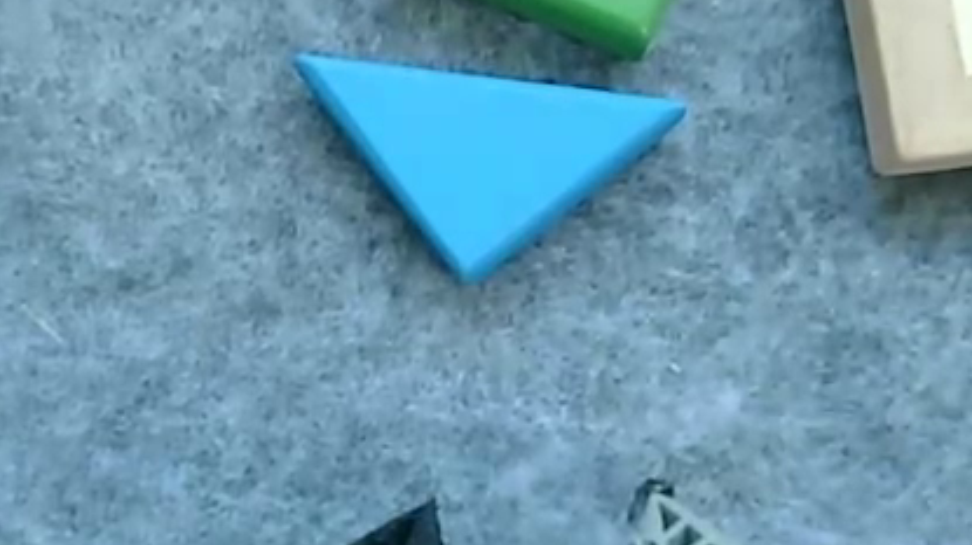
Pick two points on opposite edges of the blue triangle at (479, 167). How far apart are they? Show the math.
True size: about 2.4 cm
Edges: (465, 281), (491, 75)
Size in the image = sqrt((491 - 465)^2 + (281 - 75)^2) = 208 px
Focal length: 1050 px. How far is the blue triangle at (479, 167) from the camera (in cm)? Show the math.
Depth = focal length * true size / size in the image = 1050 * 2.4 / 208 = 12.1 cm
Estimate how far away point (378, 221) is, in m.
0.129
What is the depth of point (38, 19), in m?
0.130
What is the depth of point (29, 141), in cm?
12.9
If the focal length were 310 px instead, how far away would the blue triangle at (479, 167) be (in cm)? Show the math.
Depth = focal length * true size / size in the image = 310 * 2.4 / 208 = 3.6 cm
